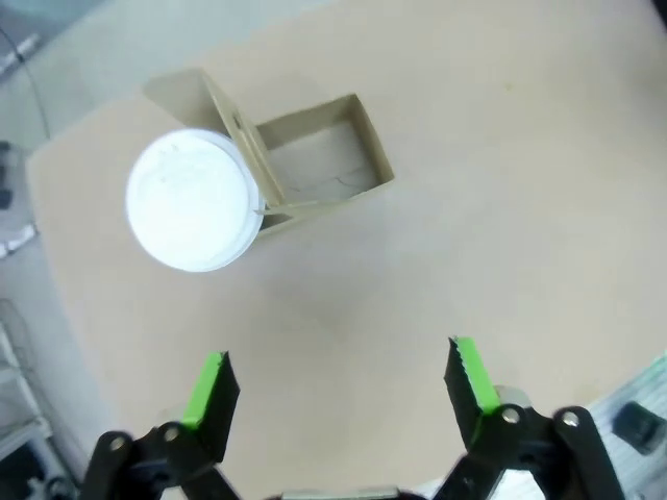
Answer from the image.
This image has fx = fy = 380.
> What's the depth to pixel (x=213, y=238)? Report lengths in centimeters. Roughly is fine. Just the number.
23
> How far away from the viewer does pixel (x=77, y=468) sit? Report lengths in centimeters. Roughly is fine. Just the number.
139
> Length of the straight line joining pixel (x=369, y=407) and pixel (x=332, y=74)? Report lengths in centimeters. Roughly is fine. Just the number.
38
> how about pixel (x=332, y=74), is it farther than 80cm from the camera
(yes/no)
No.
